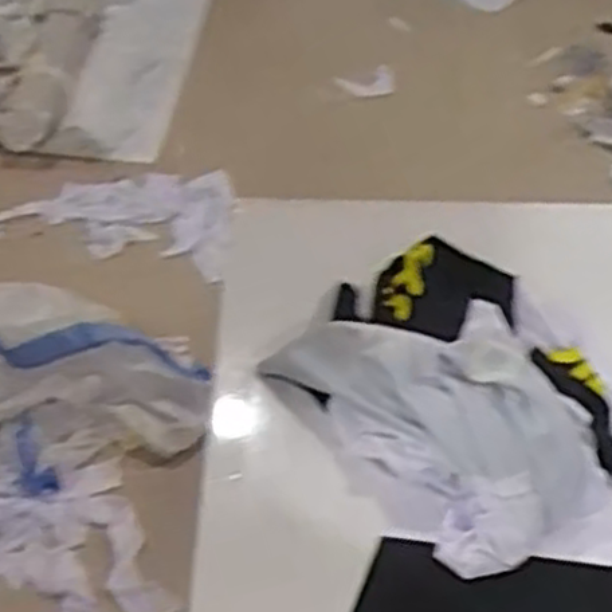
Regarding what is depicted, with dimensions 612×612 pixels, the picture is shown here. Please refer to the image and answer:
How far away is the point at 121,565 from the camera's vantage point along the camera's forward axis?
177.2 centimetres

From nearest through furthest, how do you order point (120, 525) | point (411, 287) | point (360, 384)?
point (360, 384), point (411, 287), point (120, 525)

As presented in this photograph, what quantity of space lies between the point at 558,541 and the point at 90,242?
181.3cm

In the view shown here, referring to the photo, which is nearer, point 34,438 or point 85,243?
point 34,438

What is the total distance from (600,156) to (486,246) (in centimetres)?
176.5

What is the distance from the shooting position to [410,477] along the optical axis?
83.1 cm

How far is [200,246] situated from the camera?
2.428m

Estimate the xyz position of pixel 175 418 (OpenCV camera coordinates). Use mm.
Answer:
(-248, 215, 1939)

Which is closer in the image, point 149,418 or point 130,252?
point 149,418

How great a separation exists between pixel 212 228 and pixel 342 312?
4.947 ft

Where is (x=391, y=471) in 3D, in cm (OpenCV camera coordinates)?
(7.2, 14.0, 83.9)

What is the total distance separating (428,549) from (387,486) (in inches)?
2.54

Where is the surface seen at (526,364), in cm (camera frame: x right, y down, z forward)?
(19.3, 5.1, 86.6)

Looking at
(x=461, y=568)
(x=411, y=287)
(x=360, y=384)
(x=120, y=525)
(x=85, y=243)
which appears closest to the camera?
(x=461, y=568)

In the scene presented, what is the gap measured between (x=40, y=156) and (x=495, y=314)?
200.4cm

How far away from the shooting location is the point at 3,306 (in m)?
2.304

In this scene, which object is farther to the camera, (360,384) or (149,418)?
(149,418)

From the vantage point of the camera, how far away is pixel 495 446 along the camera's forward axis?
0.797 metres

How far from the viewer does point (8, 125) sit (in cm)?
269.0

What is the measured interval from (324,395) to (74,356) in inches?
45.77

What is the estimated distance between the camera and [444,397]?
2.843 feet

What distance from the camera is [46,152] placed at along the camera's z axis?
2.711 meters

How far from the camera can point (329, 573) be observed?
800 millimetres
